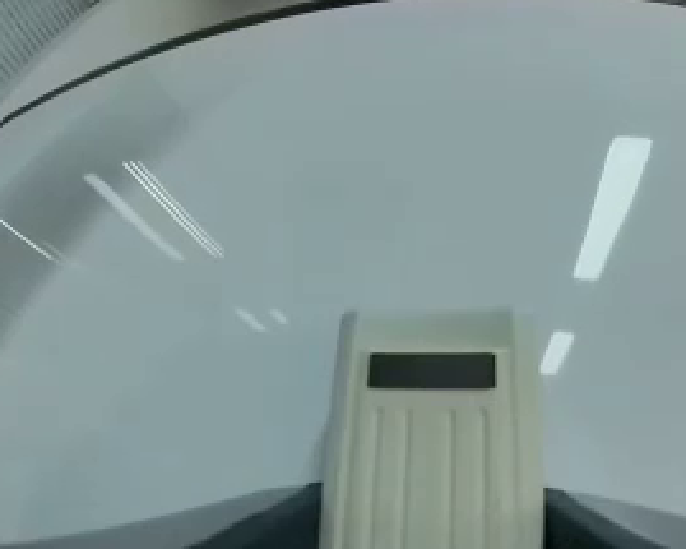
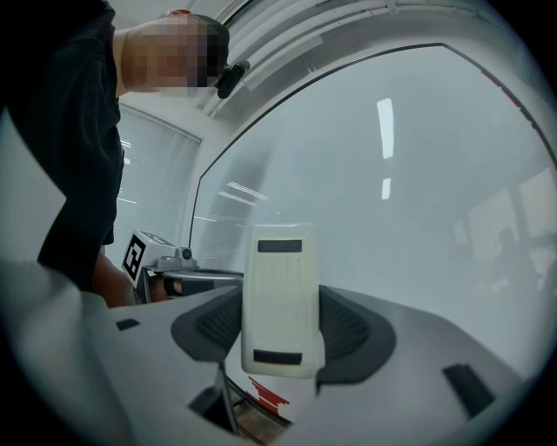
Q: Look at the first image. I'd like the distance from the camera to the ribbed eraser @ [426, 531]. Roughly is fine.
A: 74 mm
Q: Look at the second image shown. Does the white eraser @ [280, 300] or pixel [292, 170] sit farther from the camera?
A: pixel [292, 170]
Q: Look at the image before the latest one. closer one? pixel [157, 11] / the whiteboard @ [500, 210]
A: the whiteboard @ [500, 210]
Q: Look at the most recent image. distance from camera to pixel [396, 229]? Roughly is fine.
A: 130 mm
